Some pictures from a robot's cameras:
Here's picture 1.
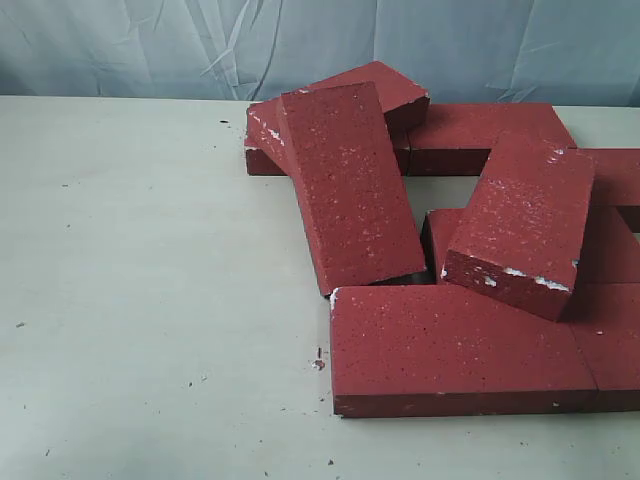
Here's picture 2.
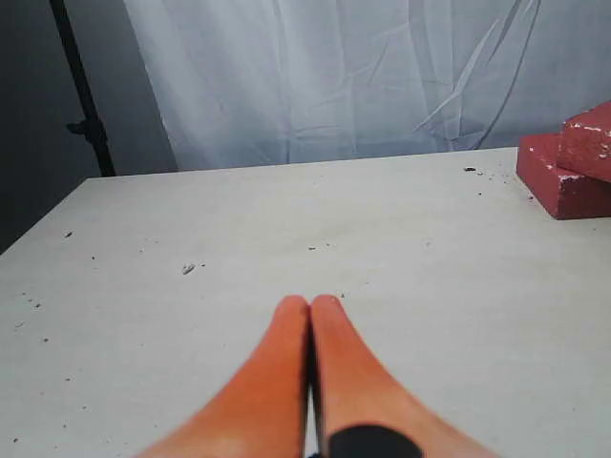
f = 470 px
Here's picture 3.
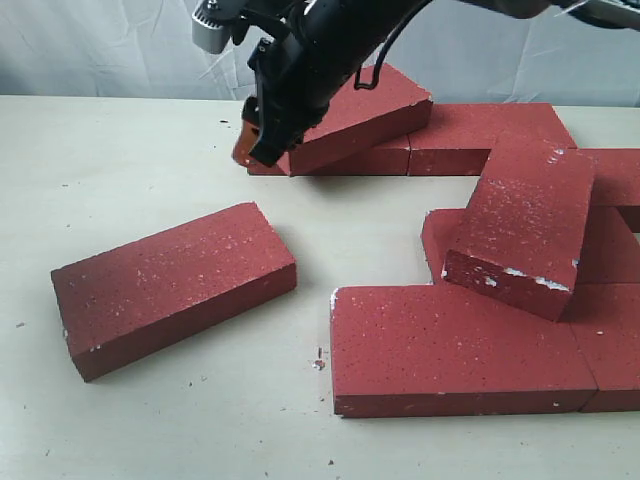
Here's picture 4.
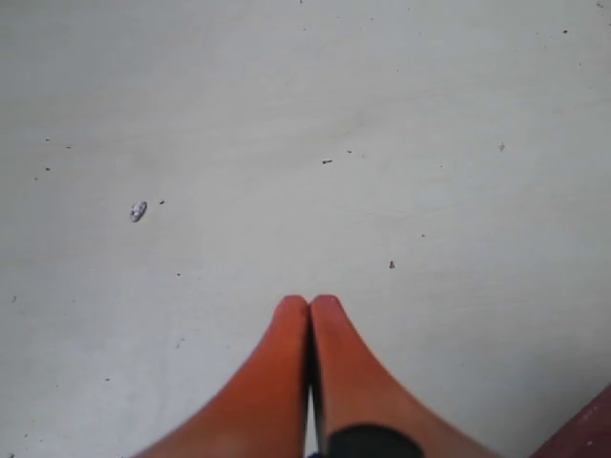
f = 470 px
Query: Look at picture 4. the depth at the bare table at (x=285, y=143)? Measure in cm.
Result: Roughly 34.1 centimetres from the viewpoint.
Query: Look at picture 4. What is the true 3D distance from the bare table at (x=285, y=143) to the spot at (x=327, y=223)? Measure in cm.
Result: Roughly 7.1 centimetres in a straight line.
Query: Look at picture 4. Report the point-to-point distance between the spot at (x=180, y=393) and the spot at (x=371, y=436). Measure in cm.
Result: About 23.0 centimetres, straight-line.
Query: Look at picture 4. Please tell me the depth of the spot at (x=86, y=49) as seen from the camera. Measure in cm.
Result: Around 39.4 centimetres.
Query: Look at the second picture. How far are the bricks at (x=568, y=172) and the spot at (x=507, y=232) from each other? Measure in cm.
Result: Straight line: 8.9 centimetres.
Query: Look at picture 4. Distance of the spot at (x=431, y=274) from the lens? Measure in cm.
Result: The depth is 28.7 centimetres.
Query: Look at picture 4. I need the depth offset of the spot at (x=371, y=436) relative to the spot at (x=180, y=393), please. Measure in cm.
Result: Looks like -20.3 centimetres.
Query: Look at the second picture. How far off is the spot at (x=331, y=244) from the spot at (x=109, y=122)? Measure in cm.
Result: About 49.0 centimetres.
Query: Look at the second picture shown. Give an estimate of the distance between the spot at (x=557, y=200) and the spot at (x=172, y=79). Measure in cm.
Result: 56.3 centimetres or so.
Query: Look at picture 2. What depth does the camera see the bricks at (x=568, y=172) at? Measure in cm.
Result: Approximately 49.0 centimetres.
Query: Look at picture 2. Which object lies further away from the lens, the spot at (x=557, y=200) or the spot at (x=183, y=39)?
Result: The spot at (x=183, y=39), it's more distant.
